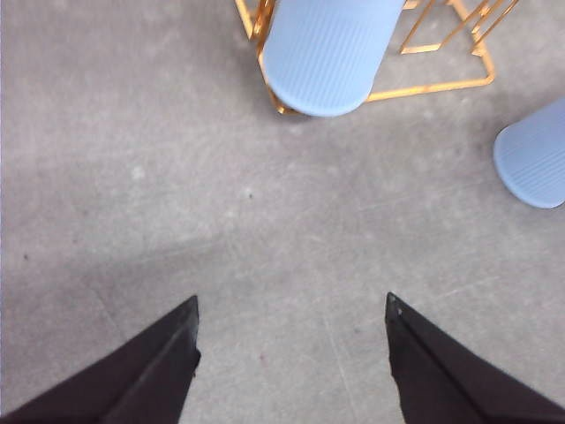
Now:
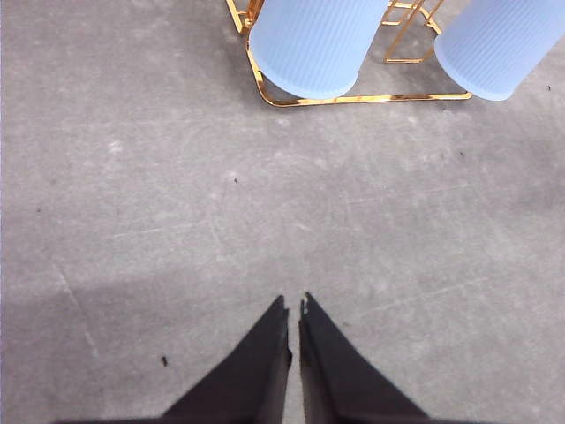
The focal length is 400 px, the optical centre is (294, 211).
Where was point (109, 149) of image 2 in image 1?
[132, 176]
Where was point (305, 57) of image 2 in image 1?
[311, 79]
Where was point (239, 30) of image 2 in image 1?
[249, 36]
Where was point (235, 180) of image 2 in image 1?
[250, 196]
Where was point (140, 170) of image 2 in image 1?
[162, 195]
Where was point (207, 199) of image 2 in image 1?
[225, 217]
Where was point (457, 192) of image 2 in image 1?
[472, 189]
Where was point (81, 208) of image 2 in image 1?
[112, 236]
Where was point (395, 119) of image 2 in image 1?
[409, 116]
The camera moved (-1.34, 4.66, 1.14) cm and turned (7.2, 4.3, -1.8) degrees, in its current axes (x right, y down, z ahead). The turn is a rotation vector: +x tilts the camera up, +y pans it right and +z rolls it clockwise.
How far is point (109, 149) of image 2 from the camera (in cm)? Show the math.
Match in image 1: (132, 176)
Lens distortion: small
Without the rotation = (132, 176) rotated by (-7.2, -4.3, 1.8) degrees = (97, 220)
Shift in y = 220 − 149 = 71 px
Pixels from centre = 220 − 211 = 9 px
Depth = (focal length × move down − pixels from centre × move ahead) / shift = (400 × 4.66 − 9 × 1.14) / 71 = (1864 − 10.26) / 71 = 1853.74 / 71 = 26.1 cm
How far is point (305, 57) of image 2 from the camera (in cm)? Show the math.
Match in image 1: (311, 79)
Lens distortion: small
Without the rotation = (311, 79) rotated by (-7.2, -4.3, 1.8) degrees = (284, 133)
Shift in y = 133 − 57 = 76 px
Pixels from centre = 133 − 211 = -78 px
Depth = (focal length × move down − pixels from centre × move ahead) / shift = (400 × 4.66 − (-78) × 1.14) / 76 = (1864 − (-88.92)) / 76 = 1952.92 / 76 = 25.7 cm
